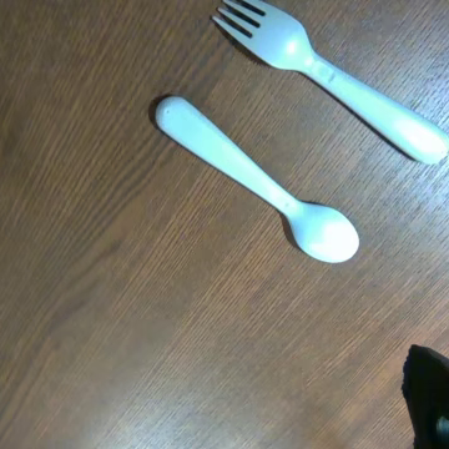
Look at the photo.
In tool terms, how much left/right and up/down until the tool tip points at the fork at (273, 36)?
45 millimeters to the right, then 72 millimeters up
Compute the distance from the fingertips to the white utensil at (326, 236).
approximately 189 millimeters
Question for the scene: gripper goes 400 millimeters ahead in its facing direction — is the fork at (273, 36) still beyond it? Write 1 for yes and 0 for no.
0
